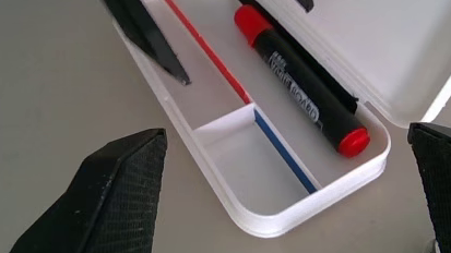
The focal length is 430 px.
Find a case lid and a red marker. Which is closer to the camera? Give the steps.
Case lid: at (412, 1), depth ≈ 19.8 cm
Red marker: at (330, 116), depth ≈ 22.5 cm
Comparison: 19.8 < 22.5
Closer: case lid
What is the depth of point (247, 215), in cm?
19.2
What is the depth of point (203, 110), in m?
0.254
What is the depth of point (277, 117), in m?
0.245
